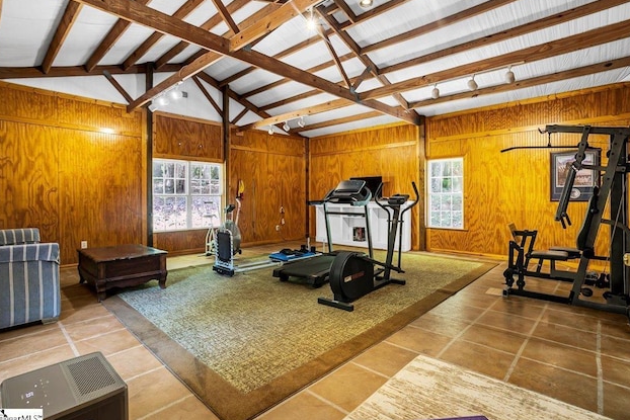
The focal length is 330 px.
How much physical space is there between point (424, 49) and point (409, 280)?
3.73m

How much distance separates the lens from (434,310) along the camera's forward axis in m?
3.57

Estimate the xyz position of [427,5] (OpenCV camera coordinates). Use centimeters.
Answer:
(154, -278, 444)

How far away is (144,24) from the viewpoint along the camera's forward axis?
11.4 ft

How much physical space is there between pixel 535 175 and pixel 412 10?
3824 millimetres

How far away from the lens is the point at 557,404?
5.68ft

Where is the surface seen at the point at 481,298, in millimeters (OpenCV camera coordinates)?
(2046, 1082, 4009)

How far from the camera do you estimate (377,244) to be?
26.1 ft

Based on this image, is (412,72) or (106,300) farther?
(412,72)

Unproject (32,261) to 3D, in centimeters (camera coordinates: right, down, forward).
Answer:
(-270, 50, 316)

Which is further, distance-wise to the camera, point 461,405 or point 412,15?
point 412,15

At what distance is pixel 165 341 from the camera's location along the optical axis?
9.35 feet

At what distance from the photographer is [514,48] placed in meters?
4.92

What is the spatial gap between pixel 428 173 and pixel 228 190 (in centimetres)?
481

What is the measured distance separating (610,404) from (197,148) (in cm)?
762

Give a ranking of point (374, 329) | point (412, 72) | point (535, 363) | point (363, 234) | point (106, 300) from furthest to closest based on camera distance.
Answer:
point (363, 234) → point (412, 72) → point (106, 300) → point (374, 329) → point (535, 363)

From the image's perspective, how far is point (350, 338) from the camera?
9.33 ft

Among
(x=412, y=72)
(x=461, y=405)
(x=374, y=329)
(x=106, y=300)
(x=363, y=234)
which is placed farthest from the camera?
(x=363, y=234)

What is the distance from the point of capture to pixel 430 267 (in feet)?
18.8

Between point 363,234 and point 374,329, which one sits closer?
point 374,329

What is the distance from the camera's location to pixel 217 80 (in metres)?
7.95

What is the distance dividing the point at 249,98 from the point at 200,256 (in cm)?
418

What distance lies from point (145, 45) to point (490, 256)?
7.55 meters
